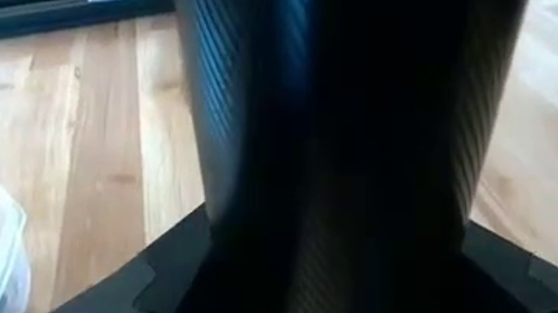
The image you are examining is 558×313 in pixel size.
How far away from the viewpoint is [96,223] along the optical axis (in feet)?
0.866

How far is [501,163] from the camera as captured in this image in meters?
0.281

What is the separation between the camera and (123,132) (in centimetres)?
32.1

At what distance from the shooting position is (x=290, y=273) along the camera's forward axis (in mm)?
70

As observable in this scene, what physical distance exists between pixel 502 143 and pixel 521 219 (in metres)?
0.057

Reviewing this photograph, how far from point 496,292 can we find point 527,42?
36.2 centimetres

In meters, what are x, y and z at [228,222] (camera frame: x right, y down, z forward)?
(-0.007, 0.009, 0.073)

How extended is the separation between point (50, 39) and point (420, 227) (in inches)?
17.18

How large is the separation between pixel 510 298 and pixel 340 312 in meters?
0.022

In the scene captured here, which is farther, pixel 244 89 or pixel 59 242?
pixel 59 242

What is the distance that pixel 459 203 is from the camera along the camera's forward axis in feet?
0.223

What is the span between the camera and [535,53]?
36.2 centimetres

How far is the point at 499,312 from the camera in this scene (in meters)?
0.065

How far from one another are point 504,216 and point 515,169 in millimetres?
36

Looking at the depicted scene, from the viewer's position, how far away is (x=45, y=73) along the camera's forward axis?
38.3 centimetres

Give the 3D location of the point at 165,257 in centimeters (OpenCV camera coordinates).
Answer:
(-1.6, 1.4, 7.3)

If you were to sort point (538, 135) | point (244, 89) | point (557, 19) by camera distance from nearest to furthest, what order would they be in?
point (244, 89) → point (538, 135) → point (557, 19)

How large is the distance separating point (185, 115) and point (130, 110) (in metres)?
0.039

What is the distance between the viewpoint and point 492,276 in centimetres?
6.9

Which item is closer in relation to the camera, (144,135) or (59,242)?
(59,242)

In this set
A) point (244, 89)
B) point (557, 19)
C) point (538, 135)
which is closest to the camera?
point (244, 89)

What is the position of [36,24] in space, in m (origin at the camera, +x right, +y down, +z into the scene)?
(-0.218, -0.119, 0.438)
